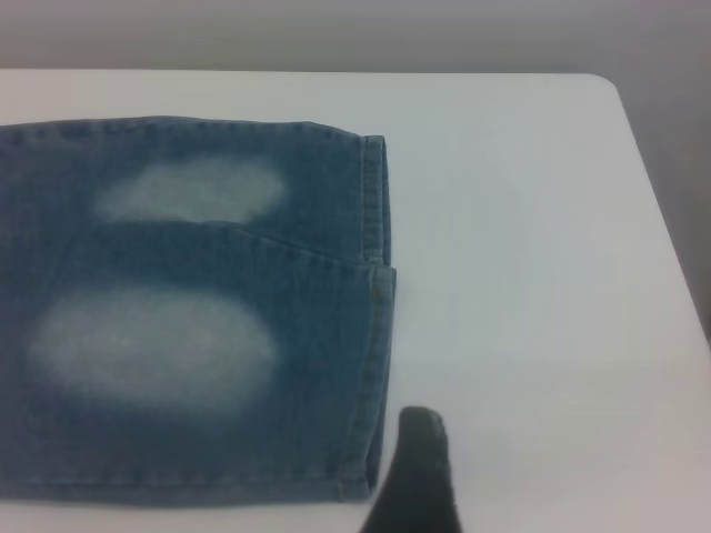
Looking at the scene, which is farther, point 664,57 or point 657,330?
point 664,57

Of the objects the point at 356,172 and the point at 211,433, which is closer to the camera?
the point at 211,433

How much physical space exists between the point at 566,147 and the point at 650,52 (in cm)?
20.7

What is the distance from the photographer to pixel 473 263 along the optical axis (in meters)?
0.574

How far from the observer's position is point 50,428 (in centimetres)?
46.3

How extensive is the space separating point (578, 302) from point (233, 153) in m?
0.342

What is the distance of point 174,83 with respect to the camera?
29.35 inches

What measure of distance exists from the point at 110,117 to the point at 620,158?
0.513 metres

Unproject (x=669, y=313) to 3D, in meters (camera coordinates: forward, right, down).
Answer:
(0.540, 0.253, 0.033)

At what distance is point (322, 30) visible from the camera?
78.7 centimetres

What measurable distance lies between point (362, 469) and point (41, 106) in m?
0.529

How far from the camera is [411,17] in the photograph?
2.533 ft

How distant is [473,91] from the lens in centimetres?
72.9

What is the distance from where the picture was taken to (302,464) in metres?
0.452

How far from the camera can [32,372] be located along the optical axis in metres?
0.488

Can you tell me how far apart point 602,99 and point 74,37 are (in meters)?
0.605

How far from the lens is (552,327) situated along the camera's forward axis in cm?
53.2

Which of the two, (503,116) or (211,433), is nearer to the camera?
(211,433)

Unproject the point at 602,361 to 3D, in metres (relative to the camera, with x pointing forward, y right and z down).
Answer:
(0.512, 0.190, 0.067)

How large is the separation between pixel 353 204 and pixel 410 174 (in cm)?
7.1

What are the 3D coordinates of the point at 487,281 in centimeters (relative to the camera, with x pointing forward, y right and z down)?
(56.2, 11.4, 0.8)
